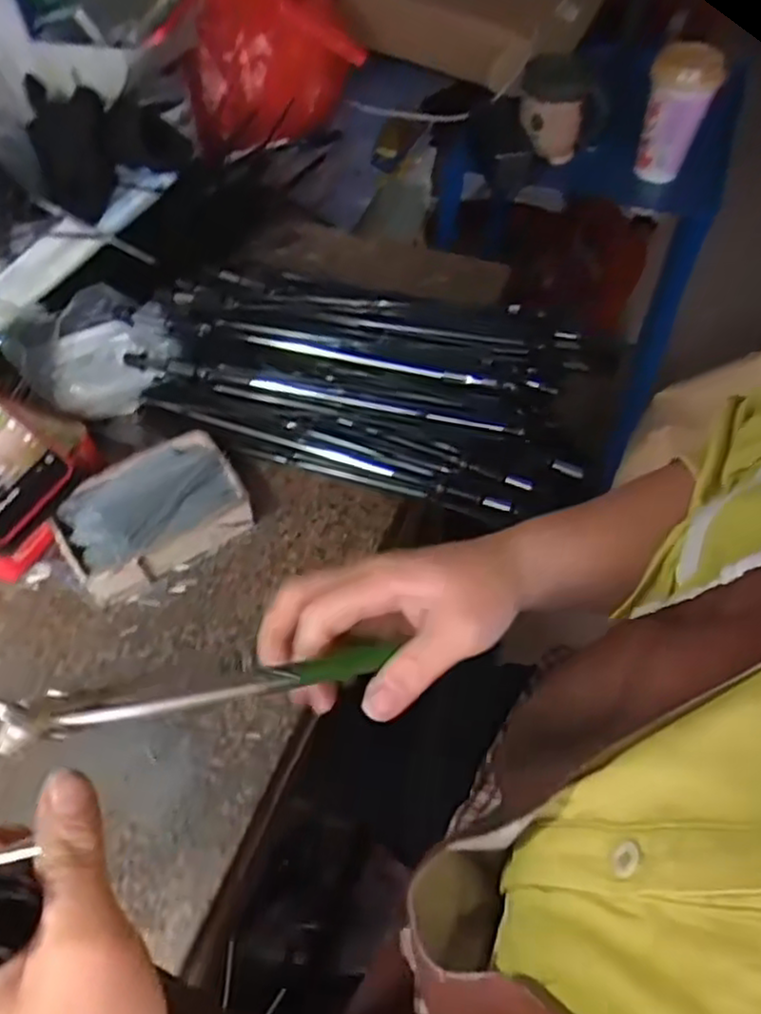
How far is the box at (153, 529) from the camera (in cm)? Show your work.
Edges: (67, 564), (233, 468)
Physical size ≈ 14.1 cm
Apparent size = √((233 − 67)² + (564 − 468)²) = 192 px
Focal length ≈ 700 px
Distance = focal length × physical size / apparent size = 700 × 14.1 / 192 = 51.4 cm
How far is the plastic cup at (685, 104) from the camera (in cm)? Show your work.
Edges: (705, 43), (638, 178)
Physical size ≈ 18.4 cm
Apparent size = √((705 − 638)² + (178 − 43)²) = 151 px
Distance = focal length × physical size / apparent size = 700 × 18.4 / 151 = 85.3 cm
